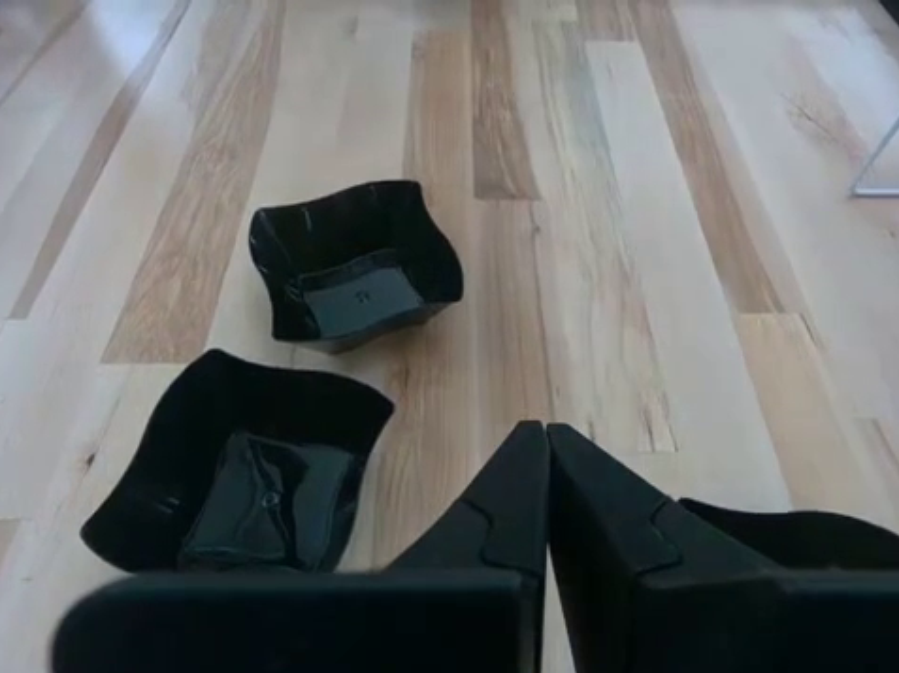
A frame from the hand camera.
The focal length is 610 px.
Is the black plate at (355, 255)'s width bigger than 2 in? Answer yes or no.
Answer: yes
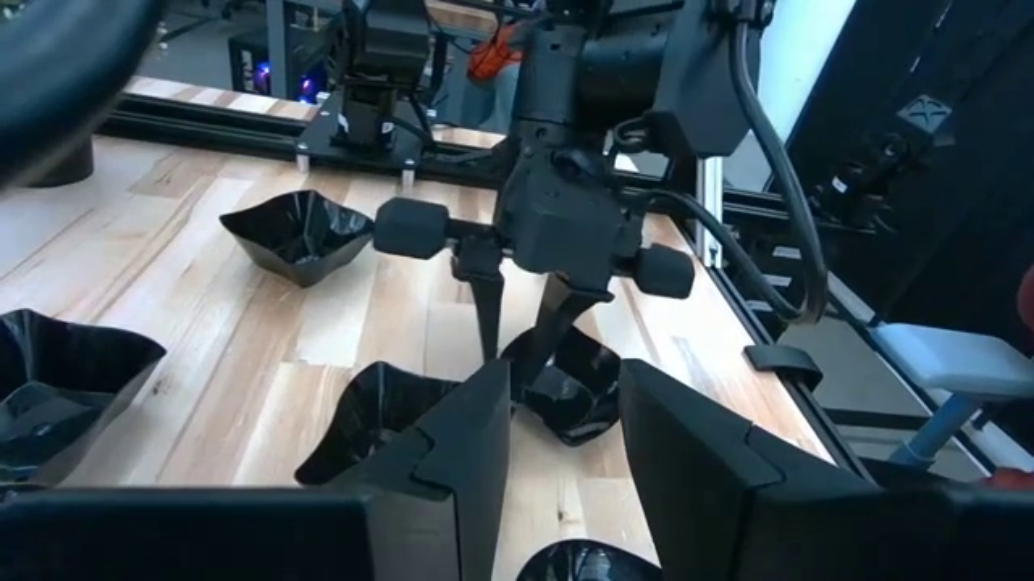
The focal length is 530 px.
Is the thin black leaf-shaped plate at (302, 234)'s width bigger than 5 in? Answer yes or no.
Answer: no
